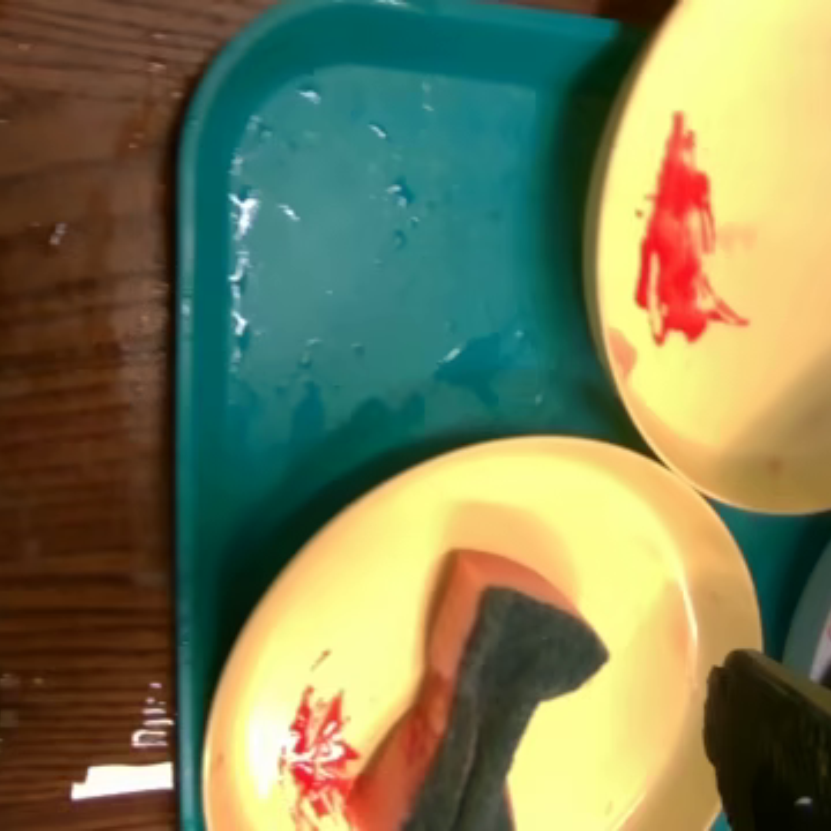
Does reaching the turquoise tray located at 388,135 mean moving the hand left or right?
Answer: right
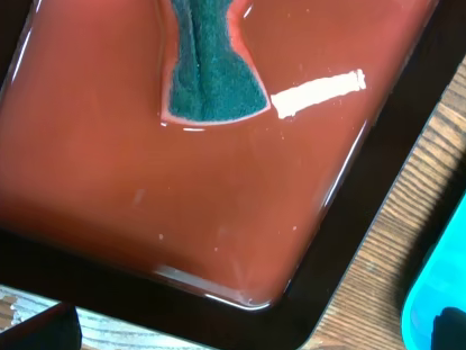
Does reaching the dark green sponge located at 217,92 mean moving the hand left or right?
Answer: left
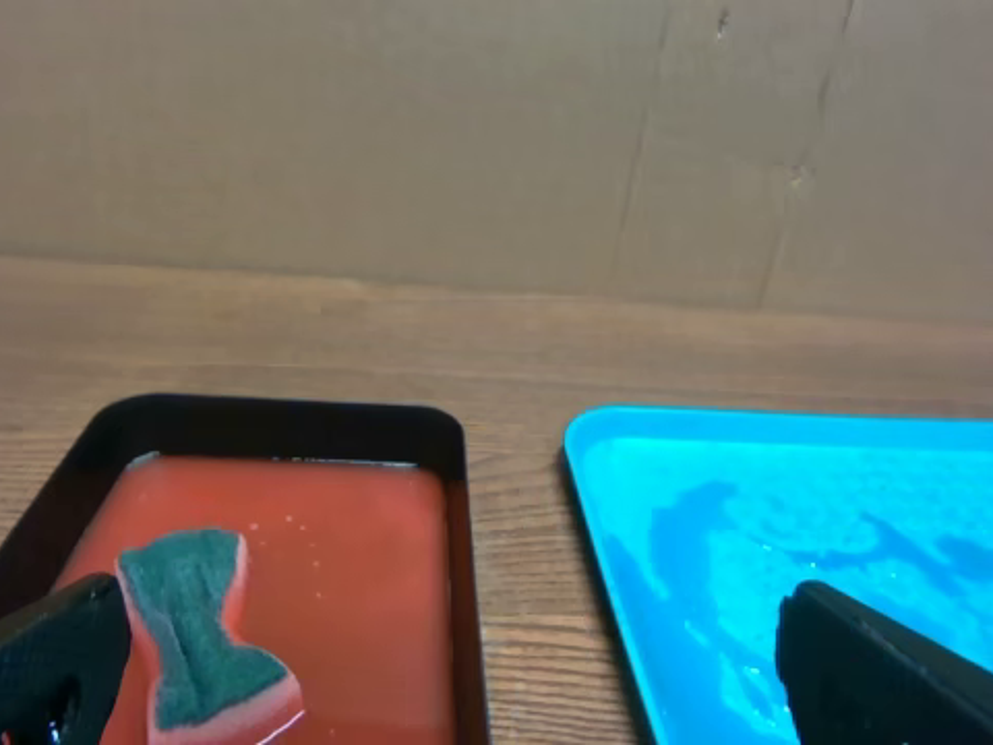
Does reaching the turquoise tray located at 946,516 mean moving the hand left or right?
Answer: right
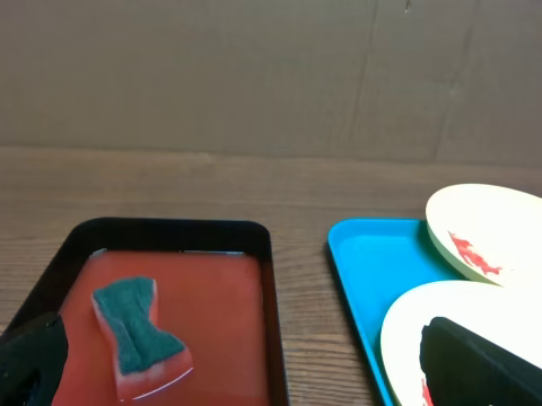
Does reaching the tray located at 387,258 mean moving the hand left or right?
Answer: right
